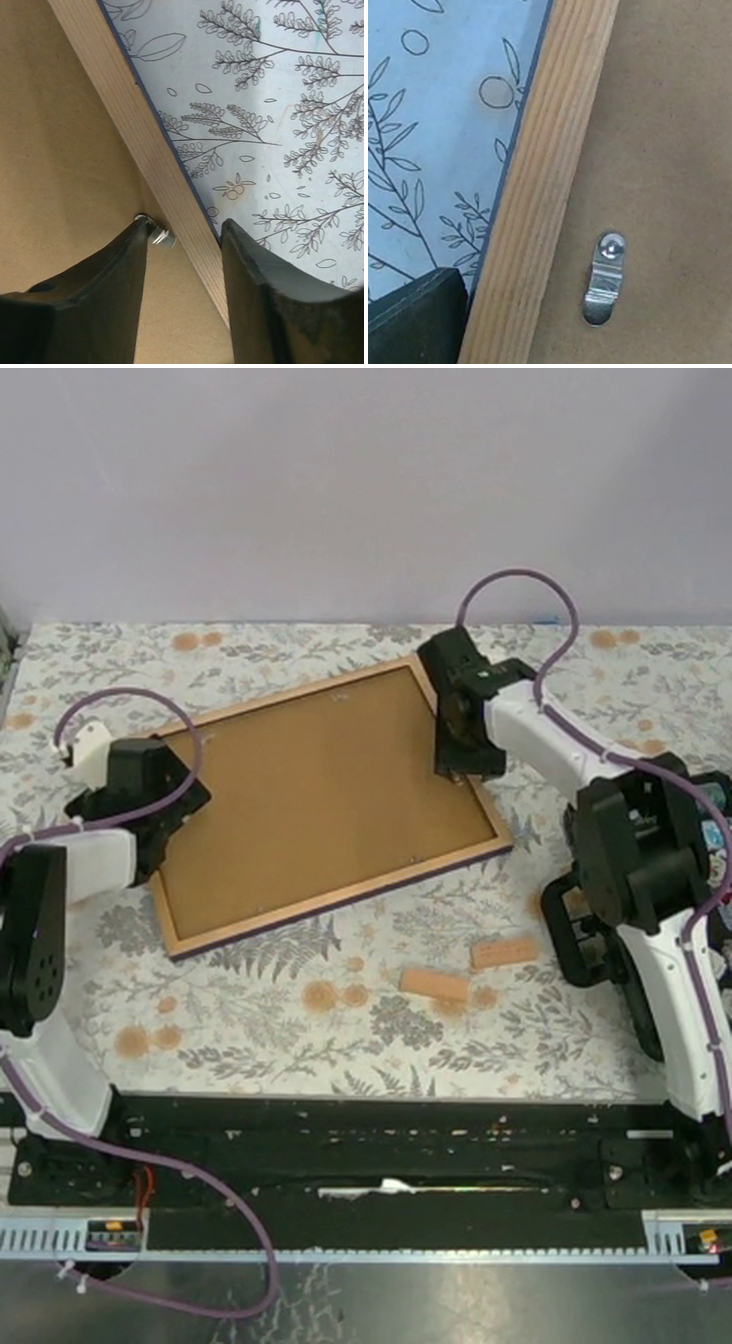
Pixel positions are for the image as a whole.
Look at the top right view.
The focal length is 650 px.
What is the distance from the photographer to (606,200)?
16.1 cm

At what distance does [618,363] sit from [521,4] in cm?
9.3

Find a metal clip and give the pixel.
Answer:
(604, 277)

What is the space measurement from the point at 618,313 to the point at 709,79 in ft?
0.21

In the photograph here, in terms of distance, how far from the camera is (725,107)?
0.17 m

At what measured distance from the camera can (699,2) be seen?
165 millimetres

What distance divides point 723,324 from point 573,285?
41 mm

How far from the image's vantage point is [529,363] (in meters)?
0.16

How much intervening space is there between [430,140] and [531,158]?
2.8 cm

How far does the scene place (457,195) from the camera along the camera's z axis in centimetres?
16.4

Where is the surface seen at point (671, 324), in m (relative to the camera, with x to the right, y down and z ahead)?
(0.031, 0.036, 0.162)

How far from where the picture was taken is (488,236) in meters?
0.15

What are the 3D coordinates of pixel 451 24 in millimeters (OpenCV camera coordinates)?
(-23, -38, 165)

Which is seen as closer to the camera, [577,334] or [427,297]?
[427,297]

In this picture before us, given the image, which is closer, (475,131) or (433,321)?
(433,321)

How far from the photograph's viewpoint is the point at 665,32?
0.538 feet

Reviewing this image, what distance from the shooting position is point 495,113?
0.17 m
